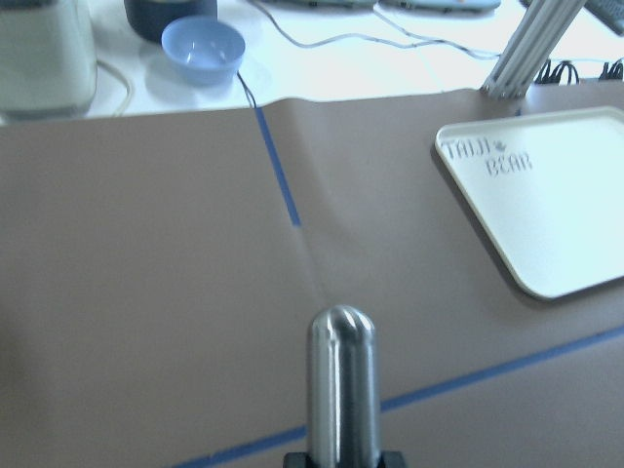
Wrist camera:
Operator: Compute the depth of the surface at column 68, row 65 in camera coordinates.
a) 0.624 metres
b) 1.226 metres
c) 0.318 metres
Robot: a) 0.624 metres
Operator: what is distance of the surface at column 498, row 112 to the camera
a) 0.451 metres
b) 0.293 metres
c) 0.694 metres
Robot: c) 0.694 metres
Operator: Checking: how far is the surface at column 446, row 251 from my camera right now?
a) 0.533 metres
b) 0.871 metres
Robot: a) 0.533 metres
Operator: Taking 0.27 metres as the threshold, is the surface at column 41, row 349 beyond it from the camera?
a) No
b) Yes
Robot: b) Yes
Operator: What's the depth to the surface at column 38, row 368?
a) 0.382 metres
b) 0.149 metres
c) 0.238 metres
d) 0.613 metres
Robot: a) 0.382 metres
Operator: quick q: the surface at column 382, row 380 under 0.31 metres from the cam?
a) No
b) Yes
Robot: a) No
